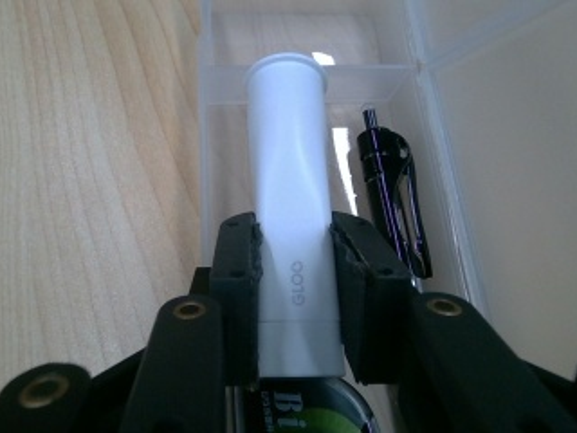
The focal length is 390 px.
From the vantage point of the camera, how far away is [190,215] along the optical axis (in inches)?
4.95

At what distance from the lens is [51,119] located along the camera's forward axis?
12.9cm

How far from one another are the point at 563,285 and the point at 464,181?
0.046m

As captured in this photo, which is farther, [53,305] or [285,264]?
[53,305]

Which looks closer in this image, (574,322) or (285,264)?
(285,264)

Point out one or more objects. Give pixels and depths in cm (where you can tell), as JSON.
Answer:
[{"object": "clear plastic box", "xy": [507, 163]}, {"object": "black pen", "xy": [393, 193], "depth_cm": 12.7}, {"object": "white tube", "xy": [291, 181]}]

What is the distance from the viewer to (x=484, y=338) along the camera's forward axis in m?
0.062

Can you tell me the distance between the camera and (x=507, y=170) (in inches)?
5.76

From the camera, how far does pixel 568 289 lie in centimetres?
13.6

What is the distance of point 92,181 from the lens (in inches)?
4.90

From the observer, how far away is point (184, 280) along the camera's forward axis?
0.120m

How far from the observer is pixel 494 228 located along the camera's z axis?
0.456ft

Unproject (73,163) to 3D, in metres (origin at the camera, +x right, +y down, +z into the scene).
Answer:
(-0.072, -0.018, 0.125)

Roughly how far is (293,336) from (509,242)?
0.316ft

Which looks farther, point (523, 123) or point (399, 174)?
point (523, 123)

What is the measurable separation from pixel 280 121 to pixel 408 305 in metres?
0.045

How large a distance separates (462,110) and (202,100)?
0.096 m

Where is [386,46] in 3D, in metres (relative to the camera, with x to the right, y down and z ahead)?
(0.038, -0.067, 0.157)
